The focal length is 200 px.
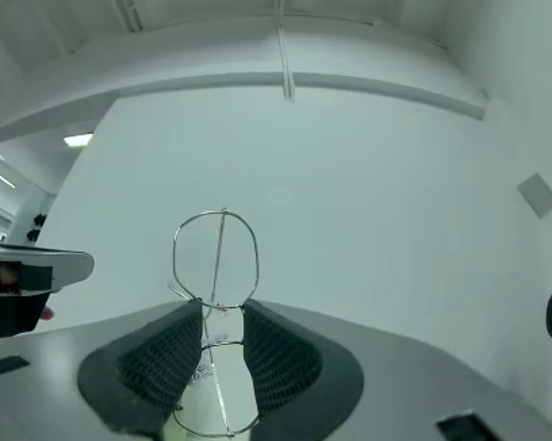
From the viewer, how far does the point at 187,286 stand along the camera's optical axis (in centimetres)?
52.2

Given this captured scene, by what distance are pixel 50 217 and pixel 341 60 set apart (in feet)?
5.349

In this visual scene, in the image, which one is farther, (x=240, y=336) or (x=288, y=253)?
(x=288, y=253)

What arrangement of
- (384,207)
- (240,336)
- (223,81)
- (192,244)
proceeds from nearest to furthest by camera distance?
(240,336) < (192,244) < (384,207) < (223,81)

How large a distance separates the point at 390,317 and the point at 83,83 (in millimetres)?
2097

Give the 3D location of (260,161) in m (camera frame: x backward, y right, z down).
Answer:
(-0.701, -0.050, -0.206)

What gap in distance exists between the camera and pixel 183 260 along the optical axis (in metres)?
0.549

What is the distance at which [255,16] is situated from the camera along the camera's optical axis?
122.1 cm

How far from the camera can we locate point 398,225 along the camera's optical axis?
642 millimetres

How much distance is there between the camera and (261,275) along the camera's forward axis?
554 mm

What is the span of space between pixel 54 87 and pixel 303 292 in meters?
2.337

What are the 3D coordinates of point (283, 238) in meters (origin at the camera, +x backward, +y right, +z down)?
(-0.599, 0.022, 0.053)

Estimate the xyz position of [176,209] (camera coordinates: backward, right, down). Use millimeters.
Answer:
(-610, -321, -35)

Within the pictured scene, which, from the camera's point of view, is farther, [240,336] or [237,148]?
[237,148]

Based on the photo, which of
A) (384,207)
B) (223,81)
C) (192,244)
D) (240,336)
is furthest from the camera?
(223,81)

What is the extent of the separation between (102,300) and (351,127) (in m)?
1.098

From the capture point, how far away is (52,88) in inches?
34.23

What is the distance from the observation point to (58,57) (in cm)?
115.0

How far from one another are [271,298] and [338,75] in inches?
39.75

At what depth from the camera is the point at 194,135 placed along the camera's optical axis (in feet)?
2.420

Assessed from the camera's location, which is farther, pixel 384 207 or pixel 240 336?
pixel 384 207

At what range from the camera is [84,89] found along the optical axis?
81.6cm

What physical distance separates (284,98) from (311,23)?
0.971 m
